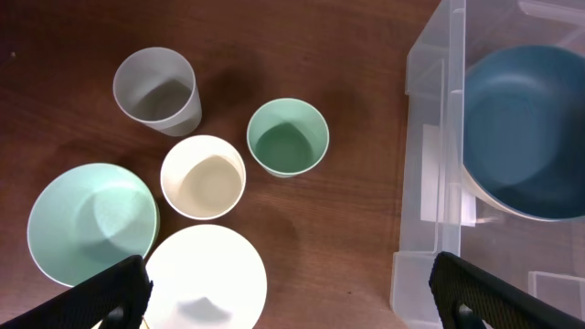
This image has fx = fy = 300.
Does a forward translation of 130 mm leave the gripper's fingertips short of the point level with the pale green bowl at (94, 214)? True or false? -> true
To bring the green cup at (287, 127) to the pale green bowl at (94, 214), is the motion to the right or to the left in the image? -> left
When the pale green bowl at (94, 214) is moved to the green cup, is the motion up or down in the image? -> up
